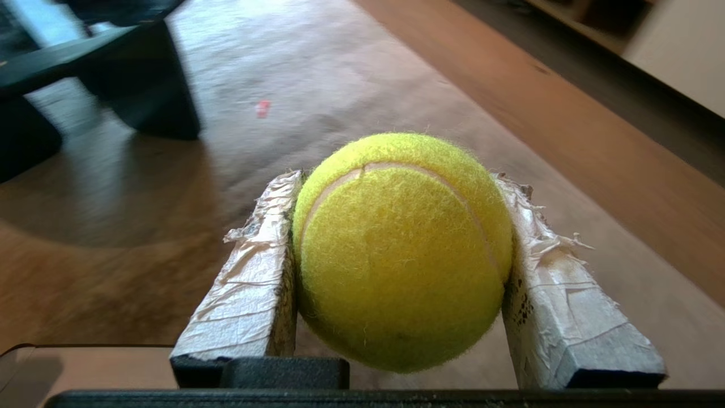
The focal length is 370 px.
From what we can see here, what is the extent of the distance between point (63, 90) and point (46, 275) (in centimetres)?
63.8

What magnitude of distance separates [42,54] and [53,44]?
0.94 inches

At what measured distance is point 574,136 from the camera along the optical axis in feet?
3.19

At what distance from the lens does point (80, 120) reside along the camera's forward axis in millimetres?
1021

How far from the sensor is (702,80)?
86.5cm

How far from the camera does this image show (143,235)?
2.705ft

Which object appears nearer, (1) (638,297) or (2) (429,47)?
(1) (638,297)

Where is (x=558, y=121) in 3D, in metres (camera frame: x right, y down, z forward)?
(0.537, -0.238, 1.005)

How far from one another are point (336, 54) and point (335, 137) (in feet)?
1.17

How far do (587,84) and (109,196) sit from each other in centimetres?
135.5

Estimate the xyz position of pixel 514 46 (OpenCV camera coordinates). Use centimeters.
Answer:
(49.3, -52.8, 119.0)

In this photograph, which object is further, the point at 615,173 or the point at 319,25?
the point at 319,25

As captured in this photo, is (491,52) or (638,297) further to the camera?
(491,52)

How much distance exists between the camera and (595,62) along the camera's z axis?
1145 mm

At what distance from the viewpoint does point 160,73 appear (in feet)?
2.53

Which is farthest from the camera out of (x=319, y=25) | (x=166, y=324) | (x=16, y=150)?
(x=319, y=25)

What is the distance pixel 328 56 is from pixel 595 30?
2.536ft

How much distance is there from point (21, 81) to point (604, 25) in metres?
1.27

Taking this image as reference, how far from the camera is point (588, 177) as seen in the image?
0.90 m

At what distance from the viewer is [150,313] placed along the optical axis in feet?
2.40

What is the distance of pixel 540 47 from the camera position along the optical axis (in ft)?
3.88

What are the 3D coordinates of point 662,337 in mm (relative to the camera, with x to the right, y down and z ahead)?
(572, 249, 695)

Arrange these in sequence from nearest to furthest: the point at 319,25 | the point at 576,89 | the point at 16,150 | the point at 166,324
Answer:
1. the point at 166,324
2. the point at 16,150
3. the point at 576,89
4. the point at 319,25
